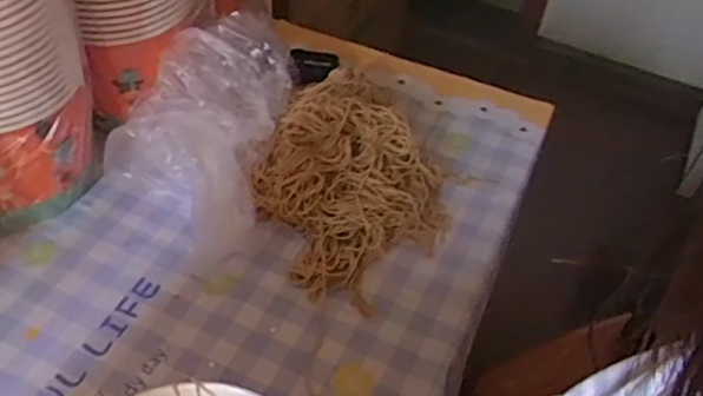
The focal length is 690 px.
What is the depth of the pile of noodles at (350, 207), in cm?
70.5
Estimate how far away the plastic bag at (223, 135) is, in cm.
70.9
